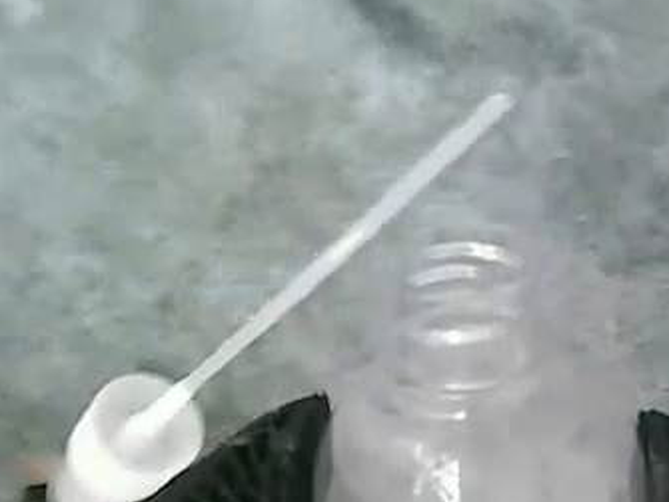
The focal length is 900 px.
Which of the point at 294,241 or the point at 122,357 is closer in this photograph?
the point at 294,241

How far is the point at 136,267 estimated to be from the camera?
0.593 ft

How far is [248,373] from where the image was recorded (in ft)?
0.619

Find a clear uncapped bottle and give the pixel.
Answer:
(476, 467)

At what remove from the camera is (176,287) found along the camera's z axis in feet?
0.594

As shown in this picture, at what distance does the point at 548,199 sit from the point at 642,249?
0.063ft

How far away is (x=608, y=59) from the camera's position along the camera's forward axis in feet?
0.452

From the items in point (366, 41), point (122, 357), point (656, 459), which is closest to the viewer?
point (656, 459)

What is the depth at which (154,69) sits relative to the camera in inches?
6.19

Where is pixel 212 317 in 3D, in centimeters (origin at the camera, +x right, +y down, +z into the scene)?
(-2.4, 1.3, 18.3)

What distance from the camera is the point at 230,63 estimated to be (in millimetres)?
154

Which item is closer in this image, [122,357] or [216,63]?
[216,63]

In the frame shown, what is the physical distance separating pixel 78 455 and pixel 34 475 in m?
0.024

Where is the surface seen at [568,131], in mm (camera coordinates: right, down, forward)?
(38, -20, 145)

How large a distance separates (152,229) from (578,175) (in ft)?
0.261

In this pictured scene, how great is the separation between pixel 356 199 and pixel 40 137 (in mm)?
57

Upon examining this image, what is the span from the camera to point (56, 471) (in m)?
0.218

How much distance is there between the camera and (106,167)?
170 mm
